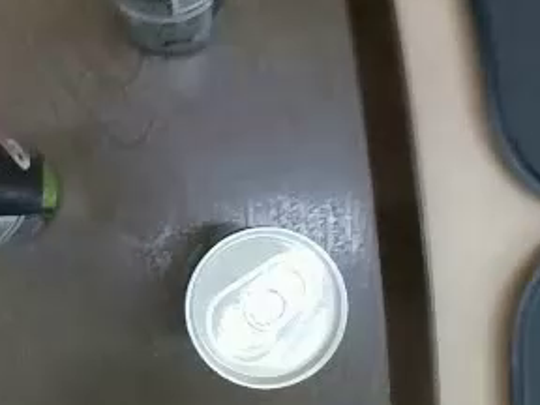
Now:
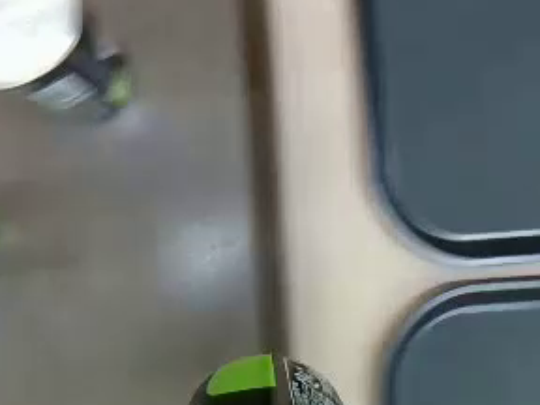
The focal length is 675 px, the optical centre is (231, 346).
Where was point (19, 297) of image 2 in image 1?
[91, 263]
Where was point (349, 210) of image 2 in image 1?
[465, 154]
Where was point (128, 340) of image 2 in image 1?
hidden
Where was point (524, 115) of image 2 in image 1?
out of view
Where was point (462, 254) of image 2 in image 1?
out of view
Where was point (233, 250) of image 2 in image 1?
[347, 198]
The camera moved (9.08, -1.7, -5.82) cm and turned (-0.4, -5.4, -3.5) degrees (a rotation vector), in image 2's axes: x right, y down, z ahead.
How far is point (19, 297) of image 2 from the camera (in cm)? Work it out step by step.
Match in image 1: (91, 263)
Lens distortion: too large to triangulate
Depth ≈ 38.8 cm
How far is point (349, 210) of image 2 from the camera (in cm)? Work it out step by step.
Match in image 1: (465, 154)
Lens distortion: too large to triangulate
Depth ≈ 37.2 cm
